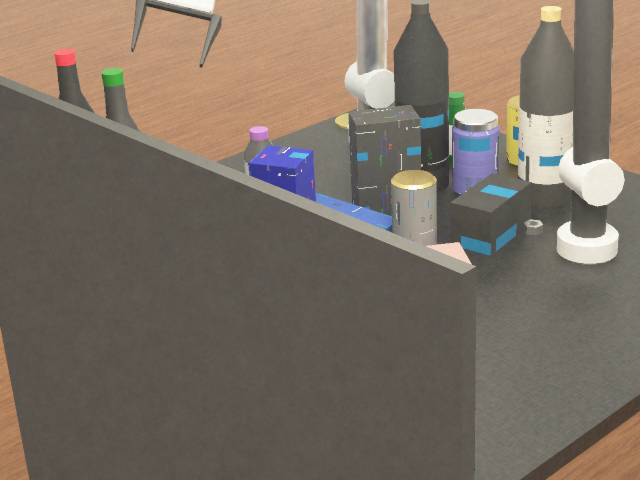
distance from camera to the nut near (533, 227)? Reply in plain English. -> Somewhere near 1.86 m.
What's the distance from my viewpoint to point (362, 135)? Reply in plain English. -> Estimated at 1.88 m.
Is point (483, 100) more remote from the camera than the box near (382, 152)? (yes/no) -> Yes
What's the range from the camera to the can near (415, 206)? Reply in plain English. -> It's 1.76 m away.
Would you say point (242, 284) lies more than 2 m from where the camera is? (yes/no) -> No
